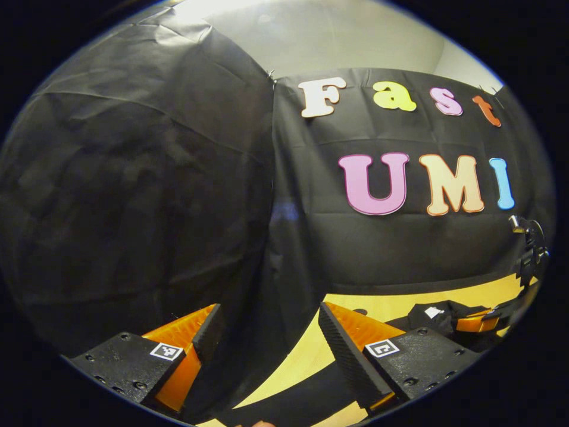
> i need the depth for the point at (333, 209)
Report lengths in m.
The depth is 0.826m.
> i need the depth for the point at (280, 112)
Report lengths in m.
The depth is 0.936m.
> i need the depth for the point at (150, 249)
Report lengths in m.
The depth is 0.256m.
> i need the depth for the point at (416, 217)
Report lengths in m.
The depth is 0.658m.
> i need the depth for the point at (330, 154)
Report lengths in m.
The depth is 0.836m.
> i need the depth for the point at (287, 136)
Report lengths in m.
The depth is 0.931m.
